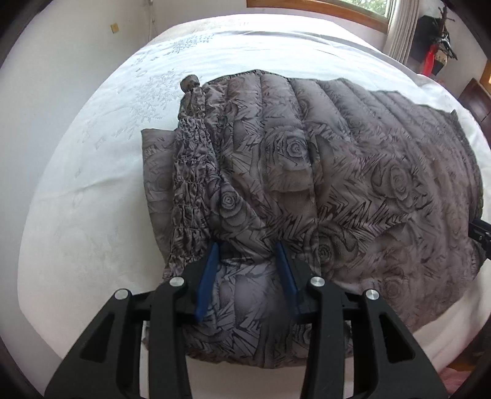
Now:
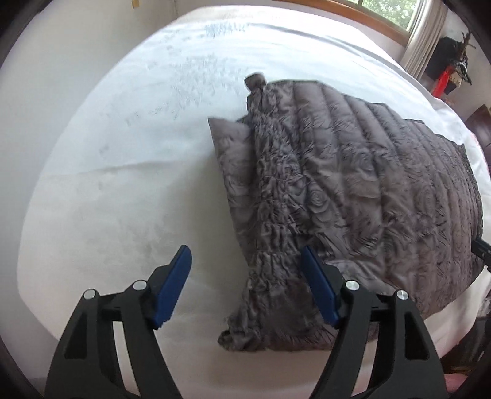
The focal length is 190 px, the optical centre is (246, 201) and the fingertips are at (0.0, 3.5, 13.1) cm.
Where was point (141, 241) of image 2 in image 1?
[99, 252]
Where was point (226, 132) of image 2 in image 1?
[152, 141]
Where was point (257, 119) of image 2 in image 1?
[180, 123]
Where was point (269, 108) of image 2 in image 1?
[197, 109]
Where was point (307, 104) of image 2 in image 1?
[236, 97]
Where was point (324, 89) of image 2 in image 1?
[263, 76]
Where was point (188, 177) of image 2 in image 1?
[135, 190]
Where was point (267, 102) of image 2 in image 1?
[196, 103]
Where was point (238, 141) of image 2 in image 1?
[162, 148]
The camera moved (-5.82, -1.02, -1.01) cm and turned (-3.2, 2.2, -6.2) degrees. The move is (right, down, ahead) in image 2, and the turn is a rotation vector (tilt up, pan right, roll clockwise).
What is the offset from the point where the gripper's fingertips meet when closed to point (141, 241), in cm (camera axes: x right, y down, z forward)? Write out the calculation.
Same point in image 1: (99, 252)
Lens distortion: too large to triangulate
Depth ≈ 14.1 cm
Right of the camera ≈ -9.0 cm
Down from the camera ≈ 3.4 cm
From the fingertips = (right, down, depth) − fingertips = (-9.0, 3.4, 14.1) − (0.0, 3.5, 13.1) = (-9.0, -0.1, 1.0) cm
Is that point where the fingertips would close? no
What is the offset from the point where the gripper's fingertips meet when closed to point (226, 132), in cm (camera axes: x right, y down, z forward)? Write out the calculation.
Same point in image 1: (152, 141)
Lens distortion: too large to triangulate
Depth ≈ 14.3 cm
Right of the camera ≈ -1.6 cm
Down from the camera ≈ -5.5 cm
From the fingertips = (right, down, depth) − fingertips = (-1.6, -5.5, 14.3) − (0.0, 3.5, 13.1) = (-1.6, -9.0, 1.2) cm
Is that point where the fingertips would close? no
